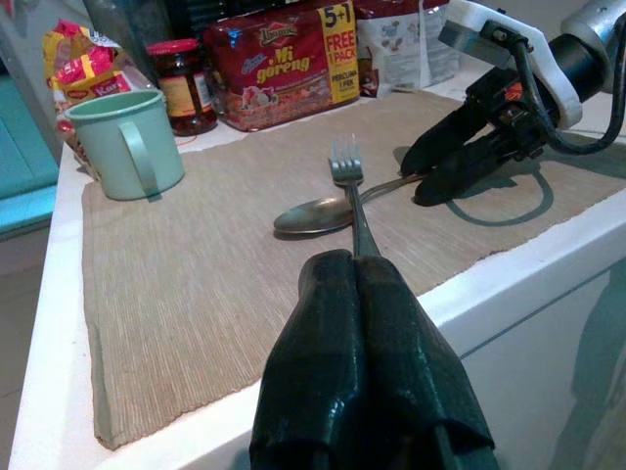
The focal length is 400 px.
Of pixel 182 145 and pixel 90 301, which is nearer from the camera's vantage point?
pixel 90 301

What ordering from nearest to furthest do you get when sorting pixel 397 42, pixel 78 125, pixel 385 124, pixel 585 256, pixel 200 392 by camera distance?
pixel 200 392
pixel 585 256
pixel 78 125
pixel 385 124
pixel 397 42

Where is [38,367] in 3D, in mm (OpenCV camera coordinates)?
(-141, 67, 200)

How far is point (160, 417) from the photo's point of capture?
16.8cm

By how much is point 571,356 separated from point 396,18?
16.45 inches

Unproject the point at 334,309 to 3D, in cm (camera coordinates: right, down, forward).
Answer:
(0.3, 1.3, 6.9)

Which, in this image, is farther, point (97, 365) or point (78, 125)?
point (78, 125)

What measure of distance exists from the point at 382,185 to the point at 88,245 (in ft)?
0.757

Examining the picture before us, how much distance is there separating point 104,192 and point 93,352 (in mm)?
207

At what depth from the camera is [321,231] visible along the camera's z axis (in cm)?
27.3

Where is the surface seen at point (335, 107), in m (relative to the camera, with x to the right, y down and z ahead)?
(0.024, -0.166, 0.519)

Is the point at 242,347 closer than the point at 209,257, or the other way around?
the point at 242,347

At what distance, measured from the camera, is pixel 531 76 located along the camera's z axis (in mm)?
219

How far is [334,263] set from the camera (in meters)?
0.087

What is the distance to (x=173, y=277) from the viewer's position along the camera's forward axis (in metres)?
0.252

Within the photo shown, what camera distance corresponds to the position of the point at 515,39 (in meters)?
0.226

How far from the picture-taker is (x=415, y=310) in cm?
7.1

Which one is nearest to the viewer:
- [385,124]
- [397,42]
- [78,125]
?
[78,125]

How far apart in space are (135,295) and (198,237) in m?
0.064

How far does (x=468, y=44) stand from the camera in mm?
240

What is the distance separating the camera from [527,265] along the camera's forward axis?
22.2 centimetres

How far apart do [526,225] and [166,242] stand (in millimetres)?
246

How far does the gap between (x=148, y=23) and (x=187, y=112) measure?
0.398ft
